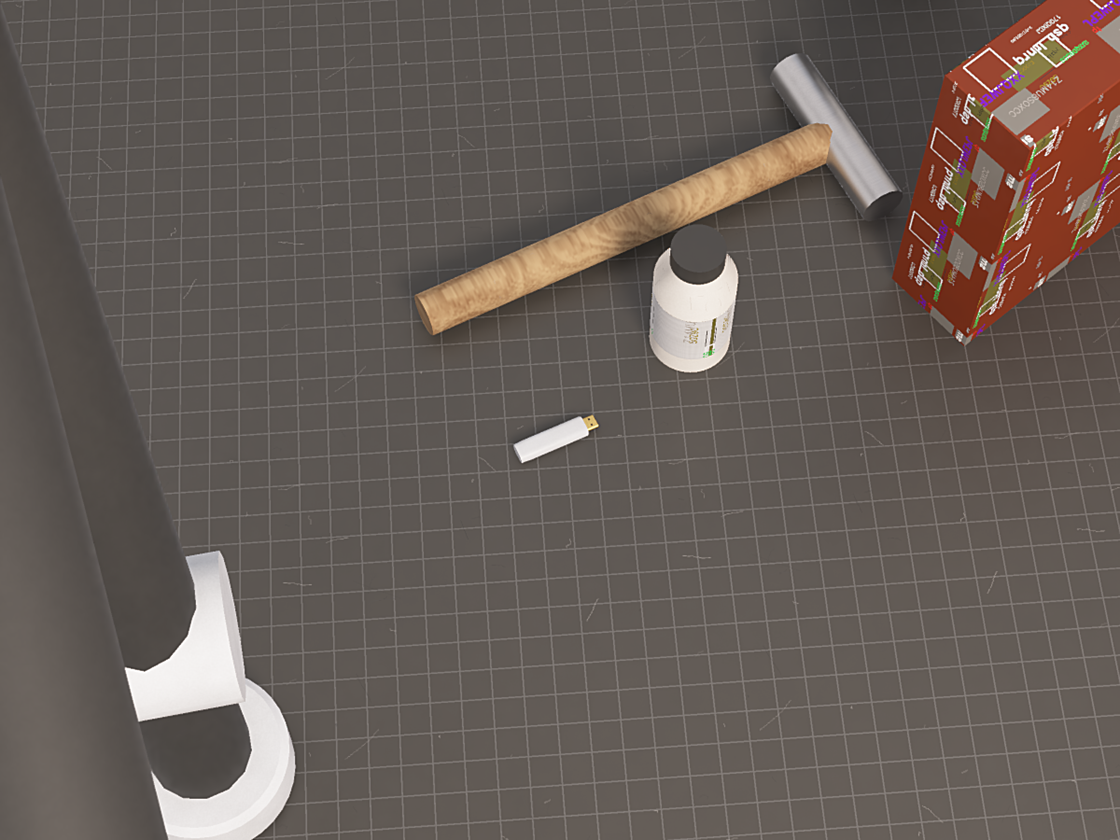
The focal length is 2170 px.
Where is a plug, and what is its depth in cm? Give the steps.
Pixel: (554, 438)
Opposite edges: (516, 454), (596, 420)
Size in pixels = sqrt((596 - 516)^2 + (454 - 420)^2) = 87 px
True size ≈ 4.9 cm
Depth = focal length * true size / size in pixels = 2170 * 4.9 / 87 = 122.2 cm
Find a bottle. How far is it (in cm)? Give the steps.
Pixel: (693, 300)
Opposite edges: (652, 293), (734, 303)
Size in pixels = sqrt((734 - 652)^2 + (303 - 293)^2) = 83 px
True size ≈ 4.5 cm
Depth = focal length * true size / size in pixels = 2170 * 4.5 / 83 = 117.7 cm
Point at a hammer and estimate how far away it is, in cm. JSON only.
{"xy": [684, 202], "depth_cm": 125.3}
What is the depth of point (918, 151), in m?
1.297
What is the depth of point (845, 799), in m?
1.115
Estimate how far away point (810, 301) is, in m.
1.250
